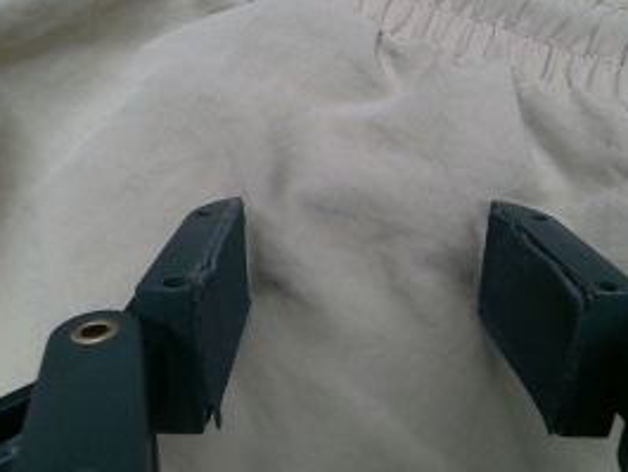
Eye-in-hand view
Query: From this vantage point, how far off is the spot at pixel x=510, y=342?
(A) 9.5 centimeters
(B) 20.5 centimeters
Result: (A) 9.5 centimeters
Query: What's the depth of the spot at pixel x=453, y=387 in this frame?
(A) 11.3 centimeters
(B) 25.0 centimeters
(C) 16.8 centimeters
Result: (A) 11.3 centimeters
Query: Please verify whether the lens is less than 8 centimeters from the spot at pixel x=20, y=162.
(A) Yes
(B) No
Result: (B) No
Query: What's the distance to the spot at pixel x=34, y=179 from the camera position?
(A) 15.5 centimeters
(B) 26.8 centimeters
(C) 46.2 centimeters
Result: (A) 15.5 centimeters
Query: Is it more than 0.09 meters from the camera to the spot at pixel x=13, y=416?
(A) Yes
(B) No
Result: (B) No
